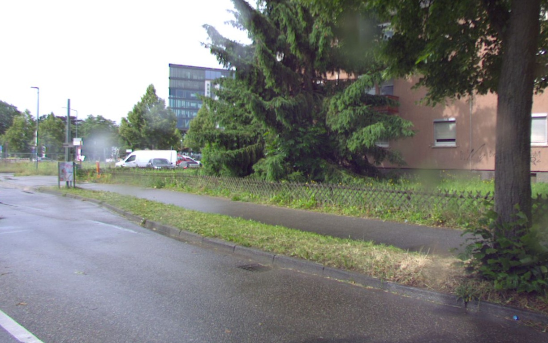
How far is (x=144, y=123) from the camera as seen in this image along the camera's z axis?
8163 centimetres

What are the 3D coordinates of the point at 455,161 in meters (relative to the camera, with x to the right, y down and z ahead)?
(9.17, -0.49, 21.82)

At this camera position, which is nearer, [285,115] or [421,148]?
[285,115]

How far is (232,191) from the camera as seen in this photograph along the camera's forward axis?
16.2 metres

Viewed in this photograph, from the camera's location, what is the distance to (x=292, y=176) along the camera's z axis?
1684 centimetres

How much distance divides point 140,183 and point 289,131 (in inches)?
356

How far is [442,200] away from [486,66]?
371cm

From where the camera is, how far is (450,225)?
29.1 feet

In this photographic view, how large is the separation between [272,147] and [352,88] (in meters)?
4.24

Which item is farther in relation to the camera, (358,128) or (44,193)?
(44,193)

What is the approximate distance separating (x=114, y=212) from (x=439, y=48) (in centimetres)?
1065

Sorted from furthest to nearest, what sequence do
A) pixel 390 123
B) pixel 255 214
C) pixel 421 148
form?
1. pixel 421 148
2. pixel 390 123
3. pixel 255 214

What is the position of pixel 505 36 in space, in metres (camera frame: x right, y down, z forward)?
(2.65, -1.50, 4.85)

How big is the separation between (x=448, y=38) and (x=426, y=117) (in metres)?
18.9

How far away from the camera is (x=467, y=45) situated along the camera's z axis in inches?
208

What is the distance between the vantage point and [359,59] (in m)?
19.5

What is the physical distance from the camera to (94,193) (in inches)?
774

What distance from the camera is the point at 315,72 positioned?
20.8m

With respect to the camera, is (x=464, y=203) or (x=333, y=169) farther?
(x=333, y=169)

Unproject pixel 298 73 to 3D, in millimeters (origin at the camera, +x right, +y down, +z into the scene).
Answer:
(1151, -4373, 20240)

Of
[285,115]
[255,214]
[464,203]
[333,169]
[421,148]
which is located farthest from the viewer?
[421,148]

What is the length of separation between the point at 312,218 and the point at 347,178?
6115 mm

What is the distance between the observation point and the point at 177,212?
12.6m
